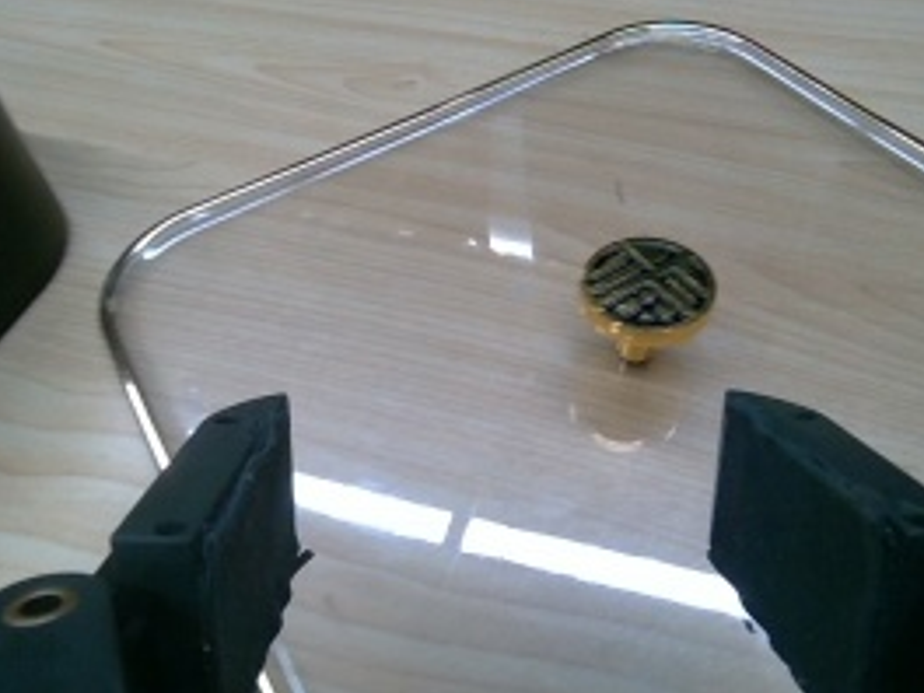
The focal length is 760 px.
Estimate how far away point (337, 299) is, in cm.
22.7
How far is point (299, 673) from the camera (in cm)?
16.5
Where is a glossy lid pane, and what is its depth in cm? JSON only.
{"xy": [526, 663], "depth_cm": 16.4}
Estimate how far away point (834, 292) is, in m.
0.218
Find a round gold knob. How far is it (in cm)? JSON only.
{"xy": [649, 278], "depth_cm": 18.7}
